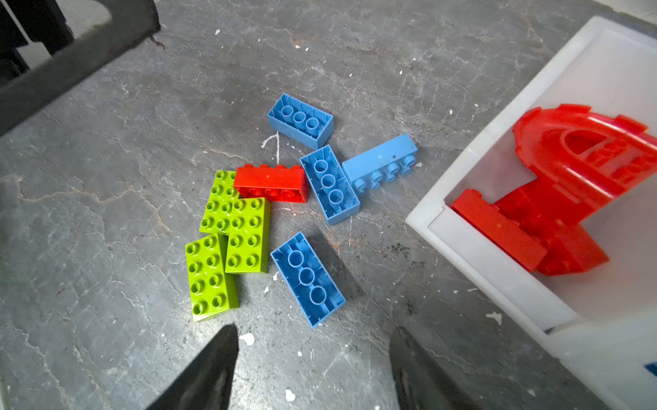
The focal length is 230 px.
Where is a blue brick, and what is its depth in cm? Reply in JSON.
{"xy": [307, 278], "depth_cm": 18.6}
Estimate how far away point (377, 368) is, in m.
0.18
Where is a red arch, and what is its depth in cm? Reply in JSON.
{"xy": [582, 156], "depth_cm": 15.8}
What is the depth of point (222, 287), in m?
0.19
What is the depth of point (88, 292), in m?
0.23
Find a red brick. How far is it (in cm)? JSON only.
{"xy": [272, 183], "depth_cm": 20.4}
